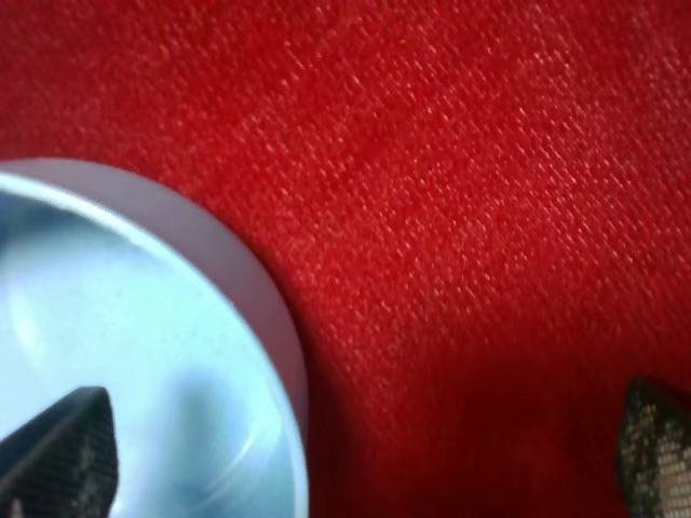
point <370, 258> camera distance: 16.1 centimeters.
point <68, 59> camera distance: 15.1 centimeters.
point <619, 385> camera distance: 16.9 centimeters.
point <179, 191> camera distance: 15.8 centimeters.
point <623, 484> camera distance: 12.0 centimeters.
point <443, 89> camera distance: 15.2 centimeters.
